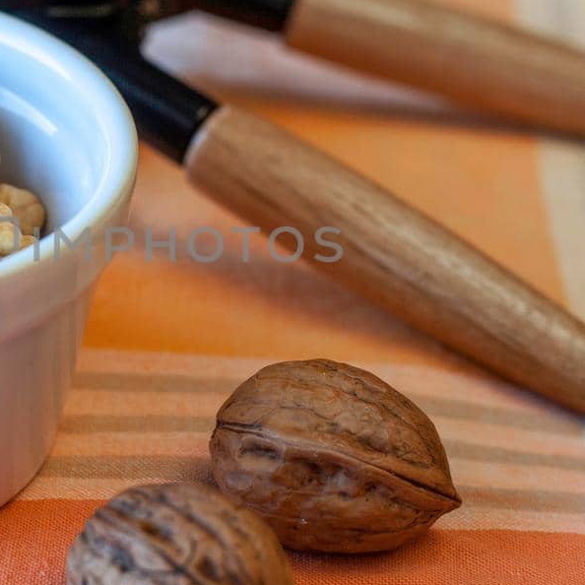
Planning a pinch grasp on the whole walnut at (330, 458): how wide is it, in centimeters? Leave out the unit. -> 2.8
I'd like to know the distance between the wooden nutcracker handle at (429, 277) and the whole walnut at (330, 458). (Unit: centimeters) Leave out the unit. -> 6.0
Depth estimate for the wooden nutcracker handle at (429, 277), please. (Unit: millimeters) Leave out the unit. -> 392
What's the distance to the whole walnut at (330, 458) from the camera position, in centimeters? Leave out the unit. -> 34.2
